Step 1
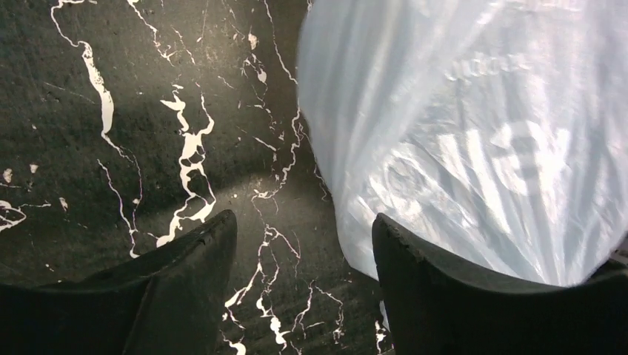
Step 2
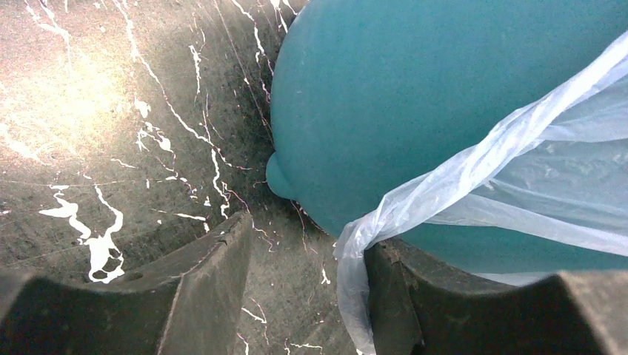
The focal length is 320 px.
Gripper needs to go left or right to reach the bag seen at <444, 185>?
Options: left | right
right
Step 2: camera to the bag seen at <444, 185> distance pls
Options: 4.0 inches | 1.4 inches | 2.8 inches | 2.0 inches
4.0 inches
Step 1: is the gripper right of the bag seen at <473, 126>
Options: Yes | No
No
